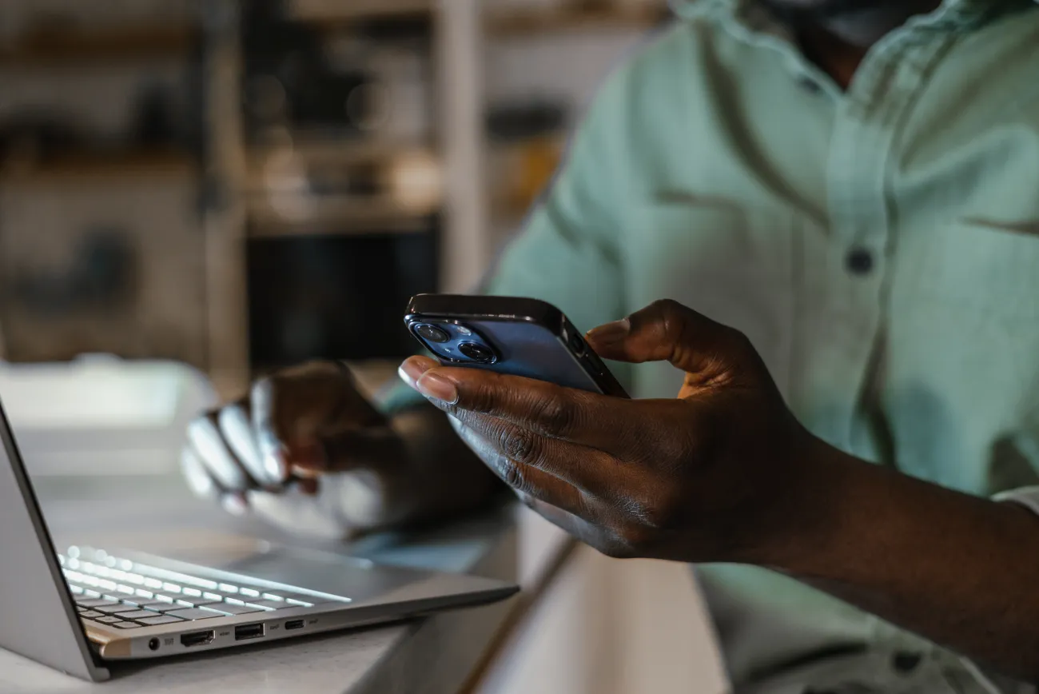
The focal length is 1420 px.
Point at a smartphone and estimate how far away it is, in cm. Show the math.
Position in the image: (508, 340)
Edge pixels: (408, 309), (626, 394)
Size in the image = √((626 - 408)² + (394 - 309)²) = 234 px
True size ≈ 9.4 cm
Distance = focal length × true size / size in the image = 1420 × 9.4 / 234 = 57.0 cm
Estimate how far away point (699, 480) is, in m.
0.59
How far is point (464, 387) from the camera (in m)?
0.57
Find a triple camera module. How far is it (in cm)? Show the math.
Position in the image: (455, 343)
Edge pixels: (412, 327), (497, 357)
Size in the image = √((497 - 412)² + (357 - 327)²) = 90 px
True size ≈ 3.7 cm
Distance = focal length × true size / size in the image = 1420 × 3.7 / 90 = 58.4 cm
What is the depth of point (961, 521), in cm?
71.3
